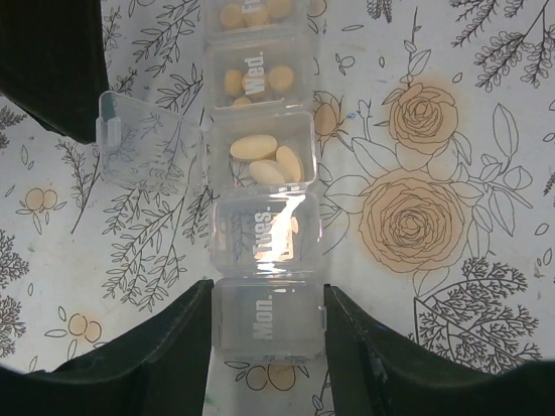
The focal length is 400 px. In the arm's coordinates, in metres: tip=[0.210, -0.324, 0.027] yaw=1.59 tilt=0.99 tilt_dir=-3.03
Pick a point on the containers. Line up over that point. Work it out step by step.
Containers: pixel (266, 242)
Where the gripper would land: (269, 293)
Offset right in the image ~ -0.002 m
Offset up in the image ~ 0.019 m
Image right, in the arm's axes = (cos(yaw), sin(yaw)) = (cos(1.59), sin(1.59)) = (-0.019, 1.000)
Image up, in the arm's axes = (-sin(yaw), cos(yaw)) = (-1.000, -0.019)
Move = offset right * image right + offset up * image up = -0.002 * (-0.019, 1.000) + 0.019 * (-1.000, -0.019) = (-0.019, -0.002) m
Target = tip + move = (0.210, -0.324) + (-0.019, -0.002) = (0.191, -0.326) m
Length of the move = sqrt((-0.019)**2 + (-0.002)**2) = 0.019 m
Lined up before the move (within 0.02 m)? 0.019 < 0.02, so yes
